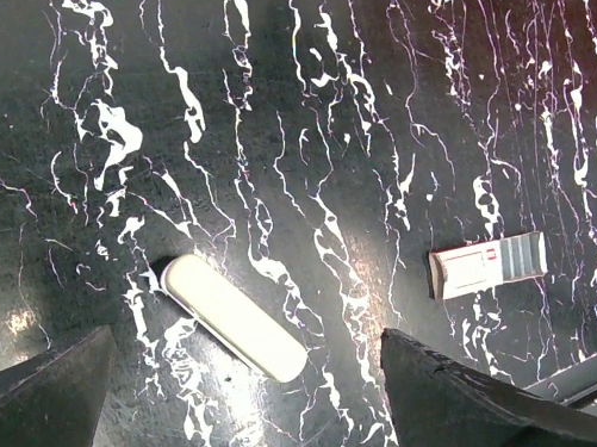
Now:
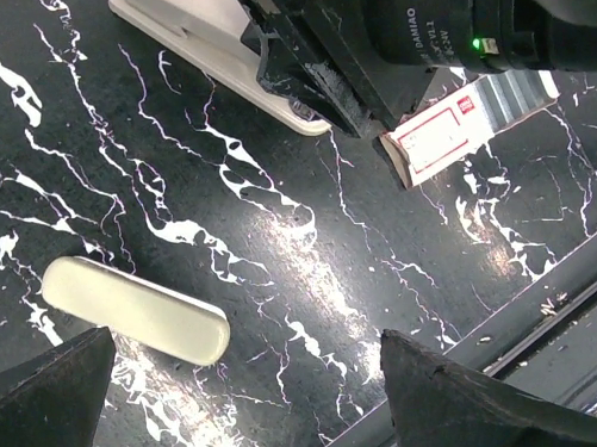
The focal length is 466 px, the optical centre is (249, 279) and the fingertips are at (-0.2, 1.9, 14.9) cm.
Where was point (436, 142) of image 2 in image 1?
[466, 272]
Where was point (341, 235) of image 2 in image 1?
[381, 316]
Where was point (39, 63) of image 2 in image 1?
[215, 98]
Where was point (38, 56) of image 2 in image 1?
[216, 93]
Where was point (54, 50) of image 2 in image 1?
[229, 93]
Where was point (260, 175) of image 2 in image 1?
[341, 248]
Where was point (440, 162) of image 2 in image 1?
[464, 288]
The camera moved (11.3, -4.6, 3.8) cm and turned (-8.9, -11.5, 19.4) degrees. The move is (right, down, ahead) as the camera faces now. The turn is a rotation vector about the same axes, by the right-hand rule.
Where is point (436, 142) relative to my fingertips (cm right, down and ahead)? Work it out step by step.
In image 1: (466, 272)
Lens distortion: small
With the camera's turn undone = (466, 272) rotated by (8.9, 11.5, -19.4) degrees = (569, 93)
Disparity in x = 569 − 436 = 133 px
Pixels from centre = 569 − 249 = 320 px
Depth = (focal length × move right − pixels from centre × move ahead) ÷ disparity = (466 × 11.3 − 320 × 3.8) ÷ 133 = (5265.8 − 1216) ÷ 133 = 4049.8 ÷ 133 = 30.4 cm
Right of the camera ≈ 12.4 cm
Down from the camera ≈ -9.1 cm
Offset = (right, down, depth) − fingertips = (12.4, -9.1, 30.4) − (-0.2, 1.9, 14.9) = (12.6, -11.0, 15.5) cm
Would the fingertips close on that exact spot? no
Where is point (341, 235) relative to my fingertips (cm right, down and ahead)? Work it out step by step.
In image 1: (381, 316)
Lens distortion: small
With the camera's turn undone = (381, 316) rotated by (8.9, 11.5, -19.4) degrees = (482, 178)
Disparity in x = 482 − 341 = 141 px
Pixels from centre = 482 − 249 = 233 px
Depth = (focal length × move right − pixels from centre × move ahead) ÷ disparity = (466 × 11.3 − 233 × 3.8) ÷ 141 = (5265.8 − 885.4) ÷ 141 = 4380.4 ÷ 141 = 31.1 cm
Right of the camera = (x − centre x) × depth ÷ focal length = (341 − 249) × 31.1 ÷ 466 = 6.1 cm
Down from the camera = (y − centre y) × depth ÷ focal length = (235 − 279) × 31.1 ÷ 466 = -2.9 cm
Offset = (right, down, depth) − fingertips = (6.1, -2.9, 31.1) − (-0.2, 1.9, 14.9) = (6.3, -4.8, 16.2) cm
Would the fingertips close on that exact spot? no
